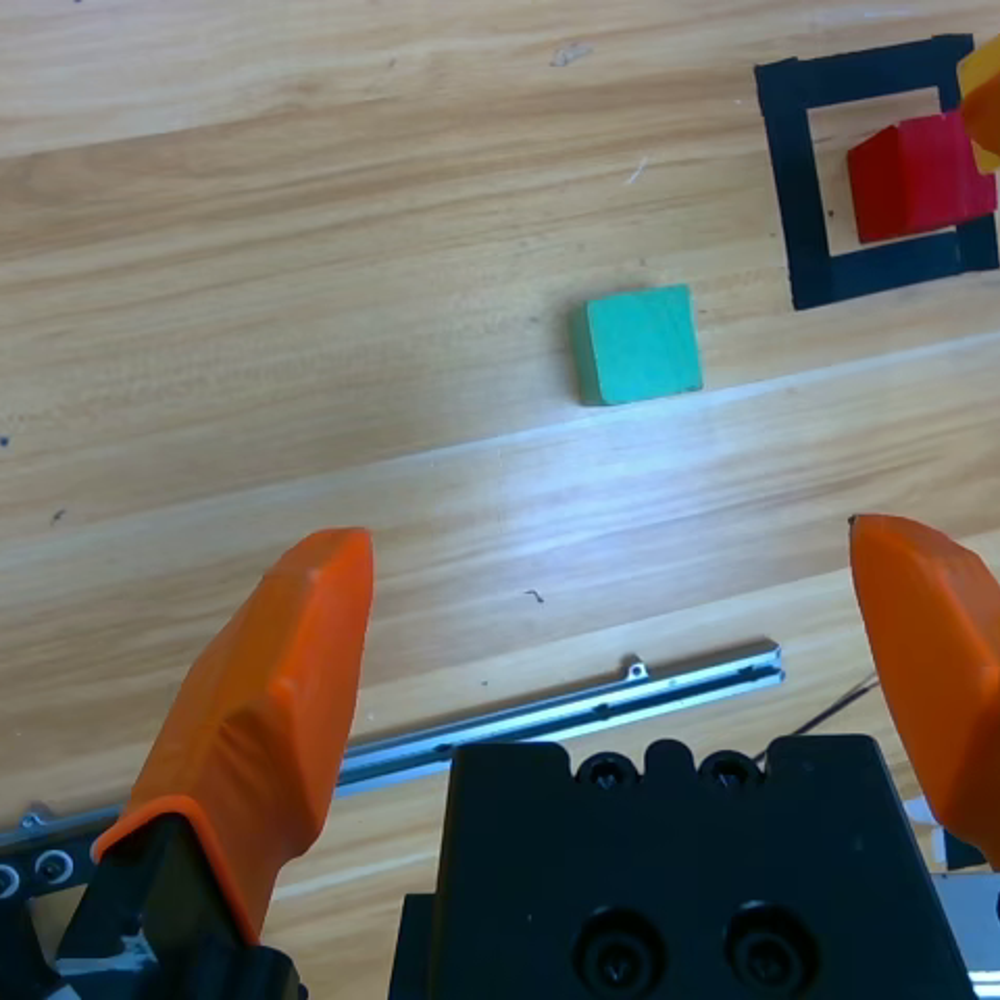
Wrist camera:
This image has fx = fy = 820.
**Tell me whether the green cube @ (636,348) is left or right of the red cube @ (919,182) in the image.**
left

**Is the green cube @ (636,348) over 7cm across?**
no

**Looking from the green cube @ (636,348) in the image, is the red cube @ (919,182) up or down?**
up

